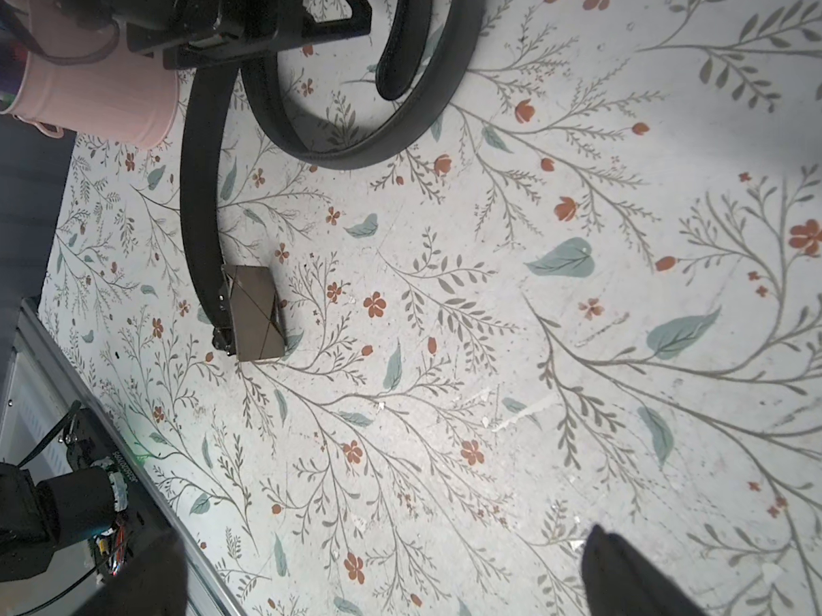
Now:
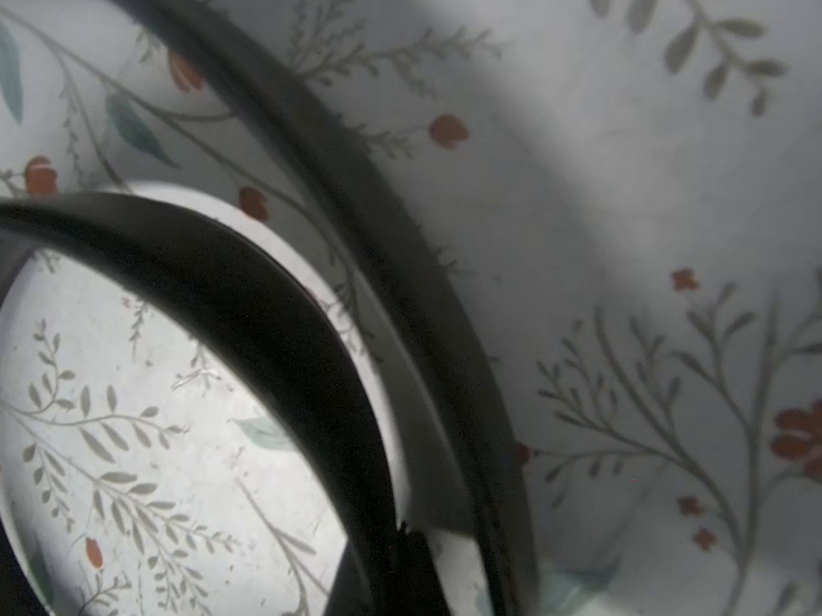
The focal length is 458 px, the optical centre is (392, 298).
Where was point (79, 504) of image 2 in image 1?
[429, 319]
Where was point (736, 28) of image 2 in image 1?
[758, 83]
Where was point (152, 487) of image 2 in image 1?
[473, 304]
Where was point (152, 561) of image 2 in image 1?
[466, 344]
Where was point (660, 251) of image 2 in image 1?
[732, 166]
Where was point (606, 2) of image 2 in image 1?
[706, 78]
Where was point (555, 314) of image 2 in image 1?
[686, 197]
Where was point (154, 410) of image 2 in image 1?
[481, 263]
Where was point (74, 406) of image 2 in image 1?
[437, 267]
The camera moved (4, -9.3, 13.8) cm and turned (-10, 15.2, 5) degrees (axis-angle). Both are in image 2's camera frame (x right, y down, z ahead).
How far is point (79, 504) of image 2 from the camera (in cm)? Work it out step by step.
Same point in image 1: (429, 319)
Lens distortion: small, but non-square pixels can throw off triangulation
Depth: about 13.6 cm
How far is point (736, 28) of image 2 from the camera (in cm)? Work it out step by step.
Same point in image 1: (758, 83)
Lens distortion: small, but non-square pixels can throw off triangulation
Depth: about 6.9 cm
